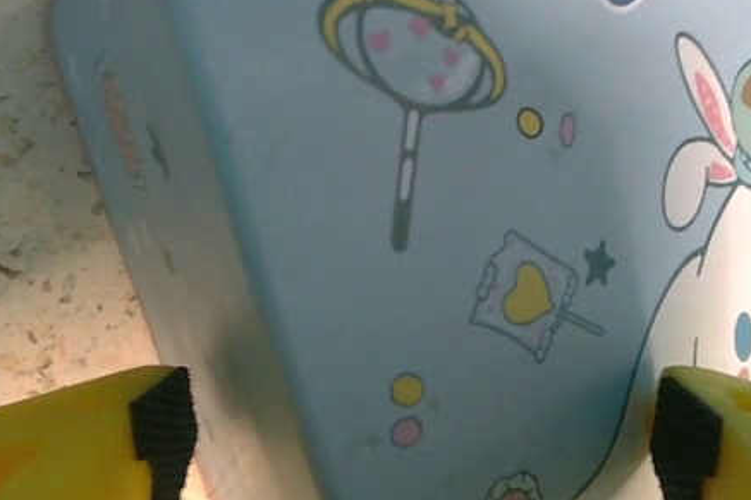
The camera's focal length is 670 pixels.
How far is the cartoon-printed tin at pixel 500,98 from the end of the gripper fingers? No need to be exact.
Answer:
4 centimetres.
